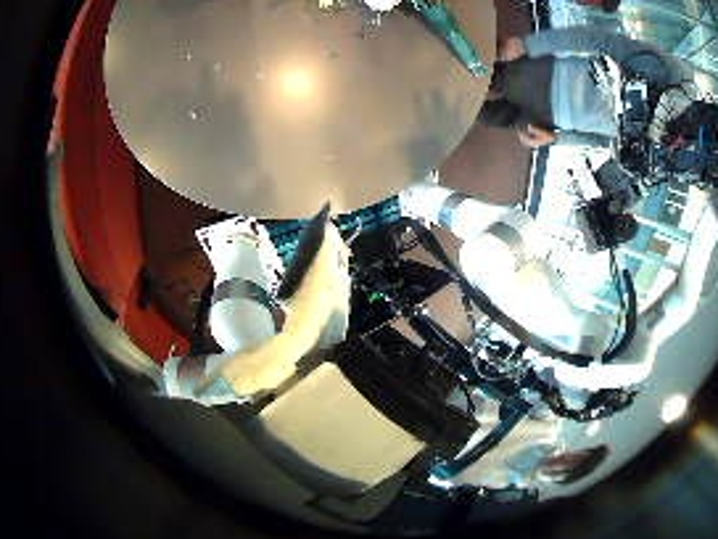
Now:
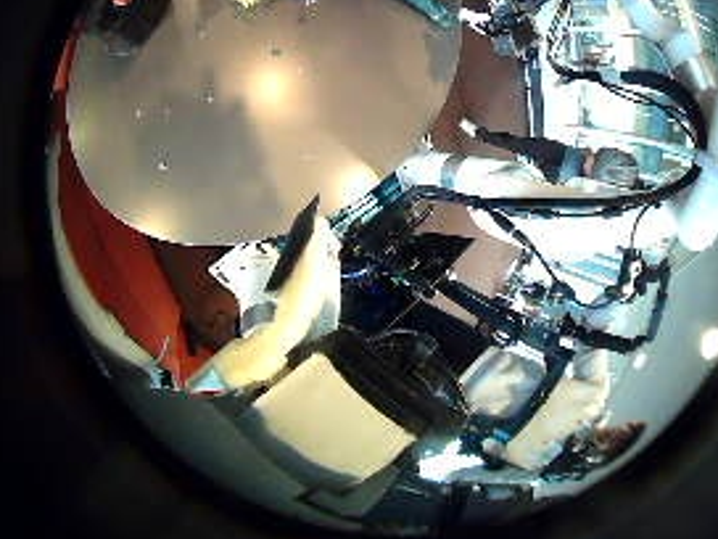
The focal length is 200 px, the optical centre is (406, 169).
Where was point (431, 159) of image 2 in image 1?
[434, 192]
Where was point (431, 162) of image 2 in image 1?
[434, 195]
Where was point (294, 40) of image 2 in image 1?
[350, 51]
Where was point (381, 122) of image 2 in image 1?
[401, 146]
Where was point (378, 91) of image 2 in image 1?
[407, 117]
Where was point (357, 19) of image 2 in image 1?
[406, 50]
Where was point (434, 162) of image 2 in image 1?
[436, 195]
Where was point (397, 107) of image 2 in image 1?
[418, 136]
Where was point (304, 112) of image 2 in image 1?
[340, 116]
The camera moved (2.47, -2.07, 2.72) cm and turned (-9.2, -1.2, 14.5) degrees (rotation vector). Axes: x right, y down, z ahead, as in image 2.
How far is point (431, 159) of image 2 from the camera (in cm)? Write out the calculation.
Match in image 1: (434, 192)
Lens distortion: small
Corrected for the turn = (434, 192) rotated by (9.2, 1.2, -14.5) degrees = (439, 152)
Disparity in x = 439 - 431 = 8 px, too small to triangulate
Depth by eye: about 44.6 cm
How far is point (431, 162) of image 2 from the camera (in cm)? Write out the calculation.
Match in image 1: (434, 195)
Lens distortion: small
Corrected for the turn = (434, 195) rotated by (9.2, 1.2, -14.5) degrees = (440, 155)
Disparity in x = 440 - 431 = 9 px, too small to triangulate
Depth by eye: about 44.2 cm
